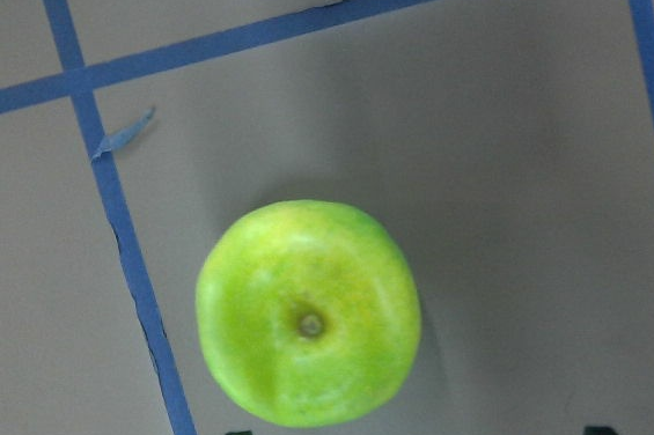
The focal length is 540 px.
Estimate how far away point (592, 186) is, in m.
0.229
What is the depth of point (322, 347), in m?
0.180
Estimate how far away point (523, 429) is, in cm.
24.0
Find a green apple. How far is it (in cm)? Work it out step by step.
Location: (307, 301)
Edges: (197, 325), (418, 300)
Size in pixels = √((418 - 197)² + (325 - 300)²) = 222 px
Real size ≈ 7.8 cm
Distance = focal length × real size / size in pixels = 540 × 7.8 / 222 = 19.0 cm
